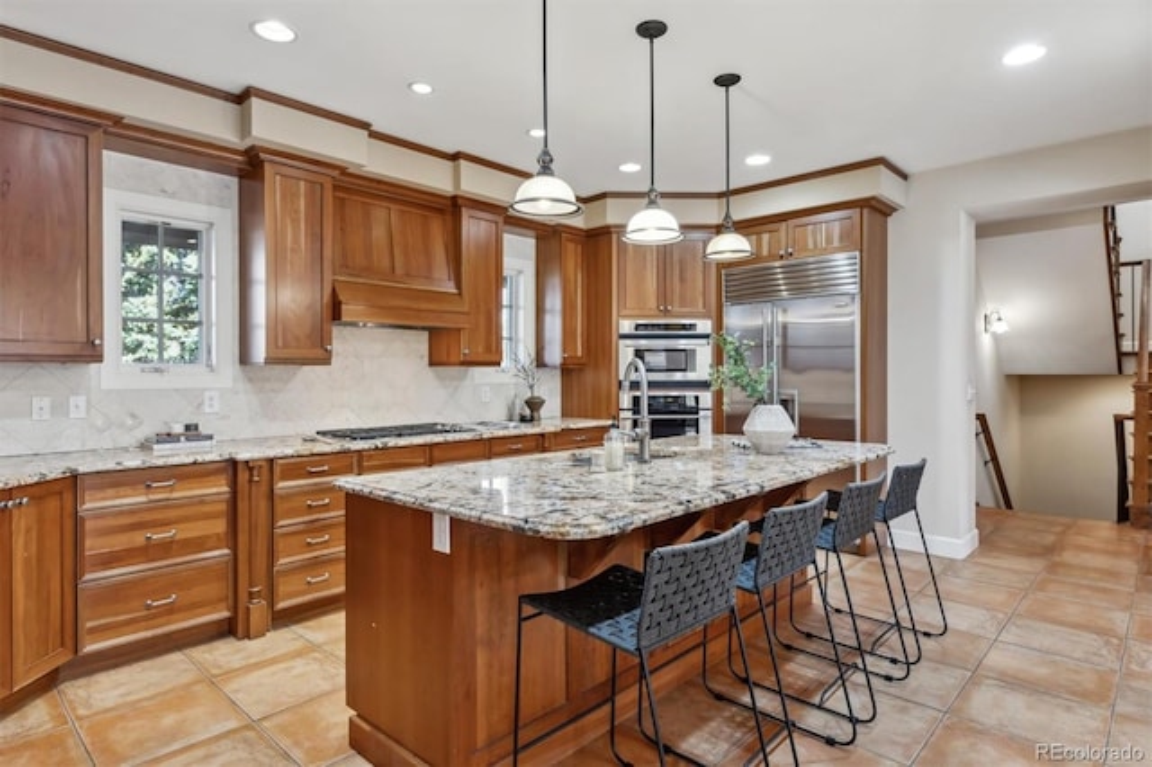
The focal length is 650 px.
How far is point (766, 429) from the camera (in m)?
3.023
